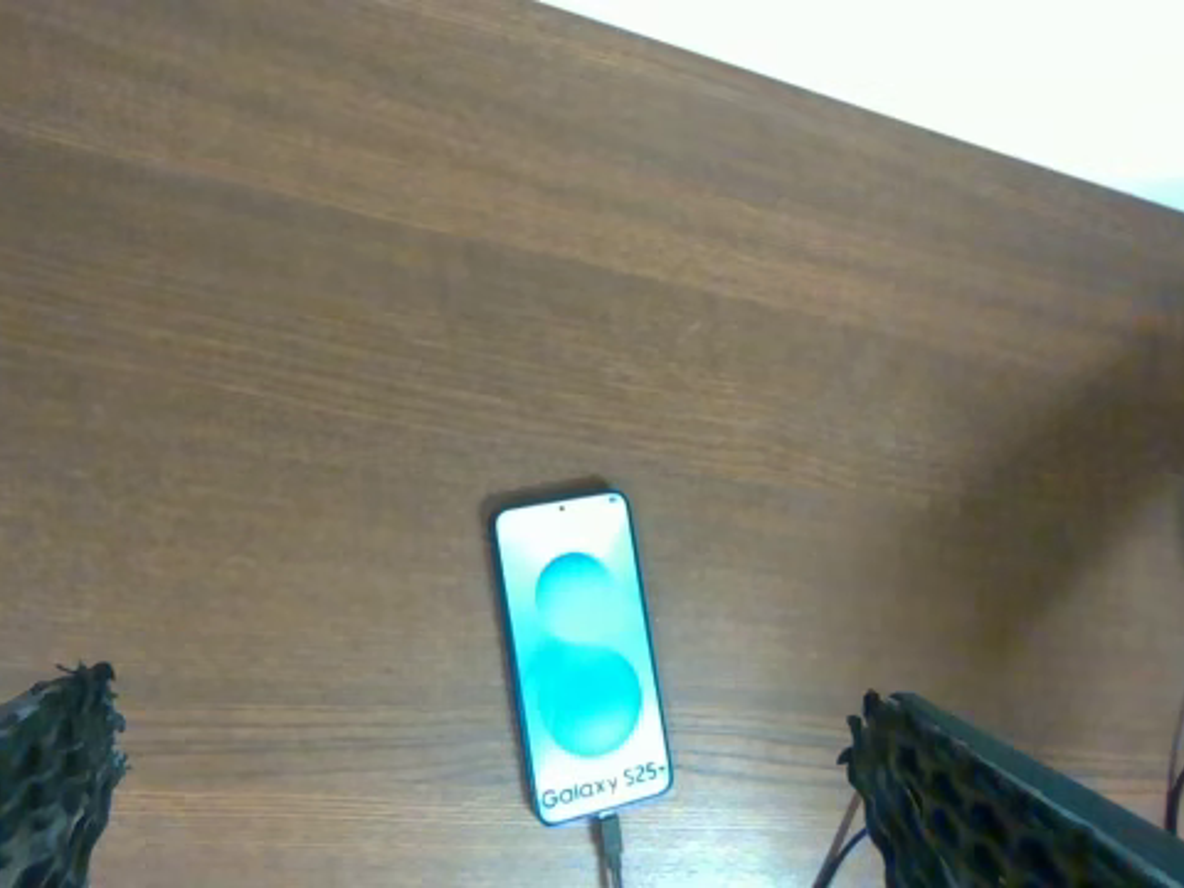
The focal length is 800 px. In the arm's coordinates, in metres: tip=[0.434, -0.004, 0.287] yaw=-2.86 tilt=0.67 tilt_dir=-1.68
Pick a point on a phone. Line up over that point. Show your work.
Phone: pixel (585, 679)
Going straight down, the gripper lands at: (313, 611)
Gap right in the picture ≈ 0.135 m
Gap up in the picture ≈ -0.034 m
Picture right, in the arm's axes = (cos(yaw), sin(yaw)) = (cos(-2.86), sin(-2.86)) = (-0.961, -0.278)
Picture up, in the arm's axes = (-sin(yaw), cos(yaw)) = (0.278, -0.961)
Move = gap right × picture right + gap up × picture up = 0.135 × (-0.961, -0.278) + (-0.034) × (0.278, -0.961) = (-0.139, -0.005) m
Target = tip + move = (0.434, -0.004) + (-0.139, -0.005) = (0.295, -0.009) m
Length of the move = √((-0.139)² + (-0.005)²) = 0.139 m
Lined up before the move (within 0.02 m)? 0.139 ≥ 0.02, so no
